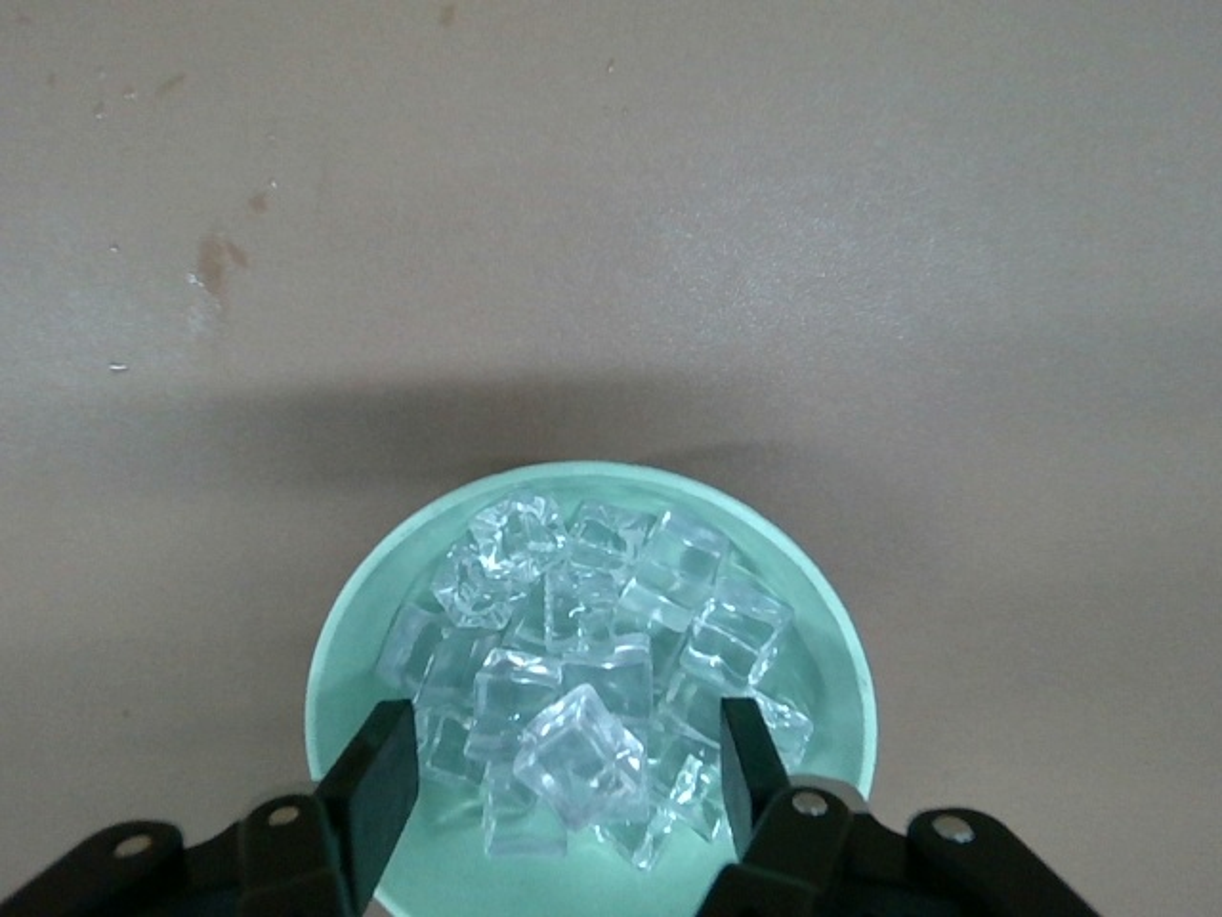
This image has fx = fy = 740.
width of the ice cube at (739, 625)? 2.3 centimeters
What's the camera's distance to the ice cube at (739, 625)? 19.2 centimeters
Range to the smooth green bowl? 19.7 centimeters
